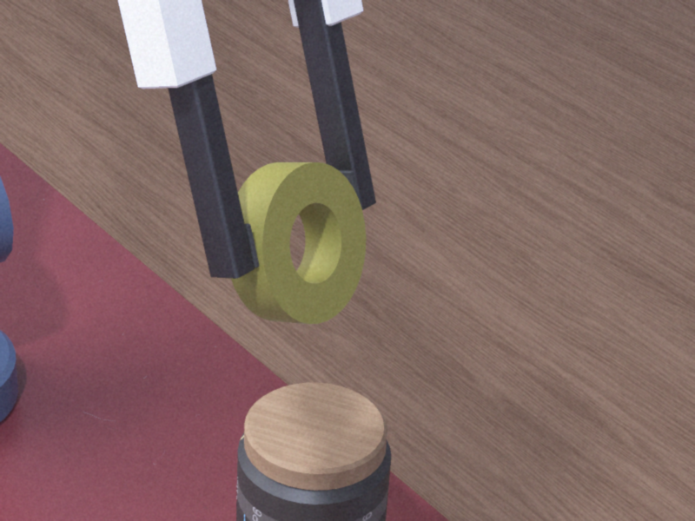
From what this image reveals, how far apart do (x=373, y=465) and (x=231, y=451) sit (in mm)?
213

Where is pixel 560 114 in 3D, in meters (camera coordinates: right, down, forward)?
(0.356, -0.244, 2.850)

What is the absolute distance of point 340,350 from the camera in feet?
7.433

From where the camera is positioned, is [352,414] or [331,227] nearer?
[331,227]

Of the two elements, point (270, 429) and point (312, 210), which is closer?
point (312, 210)

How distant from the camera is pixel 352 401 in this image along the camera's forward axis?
939 mm

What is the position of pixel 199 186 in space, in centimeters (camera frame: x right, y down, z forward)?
(-5.5, -2.8, 63.7)

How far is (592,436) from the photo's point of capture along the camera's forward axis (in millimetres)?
2143

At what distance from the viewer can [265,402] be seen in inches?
36.79

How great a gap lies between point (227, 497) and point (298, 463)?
0.594 ft

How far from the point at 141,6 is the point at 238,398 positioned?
0.570m

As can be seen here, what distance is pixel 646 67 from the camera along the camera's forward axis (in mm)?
3012

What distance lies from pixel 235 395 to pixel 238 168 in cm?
151.7

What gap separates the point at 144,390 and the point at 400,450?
0.984m

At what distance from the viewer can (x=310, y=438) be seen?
2.989ft

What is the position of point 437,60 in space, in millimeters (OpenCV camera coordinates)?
(158, -351, 2992)

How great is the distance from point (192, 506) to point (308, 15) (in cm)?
45.7

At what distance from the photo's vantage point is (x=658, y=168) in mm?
2714

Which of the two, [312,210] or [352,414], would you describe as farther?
[352,414]

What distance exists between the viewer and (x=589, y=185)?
2.660 meters

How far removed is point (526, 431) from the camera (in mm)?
2145
